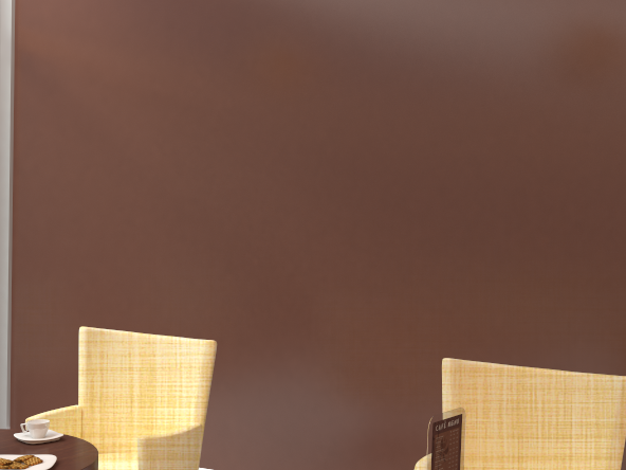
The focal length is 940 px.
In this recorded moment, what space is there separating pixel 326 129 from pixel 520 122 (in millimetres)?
1067

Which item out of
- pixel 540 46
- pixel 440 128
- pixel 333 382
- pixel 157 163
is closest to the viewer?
pixel 540 46

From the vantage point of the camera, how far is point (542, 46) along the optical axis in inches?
170

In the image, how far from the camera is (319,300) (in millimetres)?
4968

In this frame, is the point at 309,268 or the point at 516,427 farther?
the point at 309,268

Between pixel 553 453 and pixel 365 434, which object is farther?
pixel 365 434

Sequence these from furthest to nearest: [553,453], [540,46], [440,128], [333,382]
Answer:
1. [333,382]
2. [440,128]
3. [540,46]
4. [553,453]

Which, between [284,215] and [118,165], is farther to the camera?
[118,165]

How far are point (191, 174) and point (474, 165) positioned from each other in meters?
1.66

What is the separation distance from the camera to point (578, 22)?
4.23 m

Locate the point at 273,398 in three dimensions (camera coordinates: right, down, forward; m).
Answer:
(-0.21, 0.89, 5.10)

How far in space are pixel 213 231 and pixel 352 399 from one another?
4.02 ft

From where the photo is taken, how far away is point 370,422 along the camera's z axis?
482 cm

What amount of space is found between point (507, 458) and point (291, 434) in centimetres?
175

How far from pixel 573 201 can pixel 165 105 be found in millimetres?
2401

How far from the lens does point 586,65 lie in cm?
420

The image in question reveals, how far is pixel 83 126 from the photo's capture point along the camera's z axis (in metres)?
5.64

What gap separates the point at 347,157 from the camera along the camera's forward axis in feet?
16.0

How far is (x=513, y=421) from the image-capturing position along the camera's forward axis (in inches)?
140

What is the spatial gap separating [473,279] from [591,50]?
3.96 ft

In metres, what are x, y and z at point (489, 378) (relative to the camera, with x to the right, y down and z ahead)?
(0.68, 0.56, 3.58)

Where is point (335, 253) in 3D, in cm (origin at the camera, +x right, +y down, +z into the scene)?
(12, 10, 492)

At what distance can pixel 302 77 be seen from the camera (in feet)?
16.4
